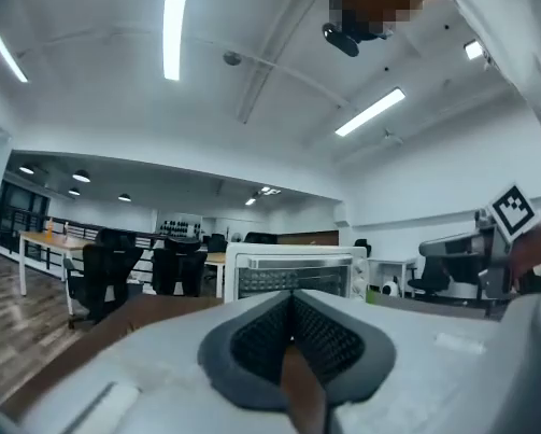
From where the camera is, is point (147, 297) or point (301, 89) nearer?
point (147, 297)

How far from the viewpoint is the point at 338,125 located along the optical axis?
2.448m

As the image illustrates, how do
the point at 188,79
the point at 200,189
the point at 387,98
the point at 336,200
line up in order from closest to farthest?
the point at 387,98 < the point at 188,79 < the point at 336,200 < the point at 200,189

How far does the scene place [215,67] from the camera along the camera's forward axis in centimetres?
182.2

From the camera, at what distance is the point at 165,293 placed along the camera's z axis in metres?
1.508

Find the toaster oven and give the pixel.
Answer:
(293,273)

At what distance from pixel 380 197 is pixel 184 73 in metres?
4.261

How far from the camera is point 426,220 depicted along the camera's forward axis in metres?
2.098

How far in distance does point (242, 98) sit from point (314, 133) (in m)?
1.614

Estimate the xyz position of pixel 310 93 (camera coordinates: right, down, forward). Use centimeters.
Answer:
(60.5, -197.5, 212.3)

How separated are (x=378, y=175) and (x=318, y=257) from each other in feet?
11.423

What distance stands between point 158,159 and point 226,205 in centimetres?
252.6

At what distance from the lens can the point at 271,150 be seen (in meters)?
3.069

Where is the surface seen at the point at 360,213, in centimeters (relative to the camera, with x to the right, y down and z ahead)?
(205.4, -5.5, 336.7)

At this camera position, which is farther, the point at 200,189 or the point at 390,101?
the point at 200,189

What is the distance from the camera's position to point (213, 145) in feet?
8.662

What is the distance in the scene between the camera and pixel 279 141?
3155mm

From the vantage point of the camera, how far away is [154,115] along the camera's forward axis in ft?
7.327
